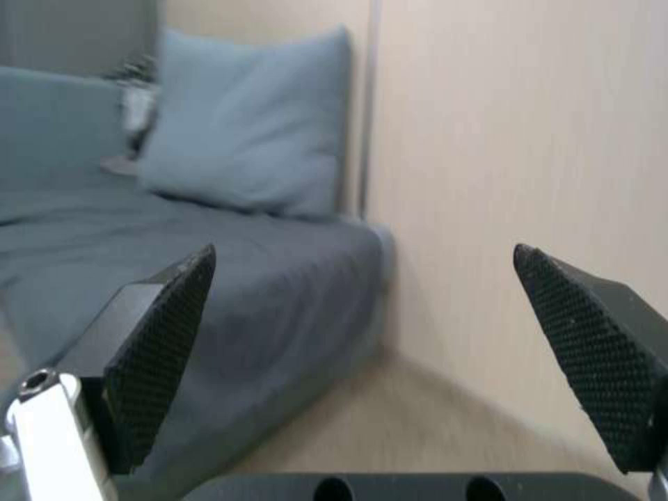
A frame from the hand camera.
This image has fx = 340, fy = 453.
How far does the point at (589, 346) lie from the point of view of this shot?
(A) 8.7 cm (B) 12.4 cm (C) 17.5 cm (D) 6.2 cm
A
Give the depth of the point at (194, 173) relative to the camera.
(A) 70.3 cm (B) 47.3 cm (C) 104.6 cm (D) 31.8 cm
C
The point at (301, 157) closer than 40 cm to the lens?
(A) No (B) Yes
A
Between the point at (498, 165) and the point at (575, 222), what's the distance?
(A) 28.3 cm (B) 17.1 cm (C) 10.3 cm
B
Along the optical axis, what's the offset from the point at (212, 468) to the point at (498, 165)?
(A) 53.2 cm (B) 214.8 cm (C) 106.9 cm (D) 26.5 cm
D
Give me the range from the camera to the point at (259, 387).
(A) 33.3 cm (B) 52.3 cm
B
Find the distance between the point at (575, 222) and the camera.
(A) 112.4 cm (B) 67.1 cm
B
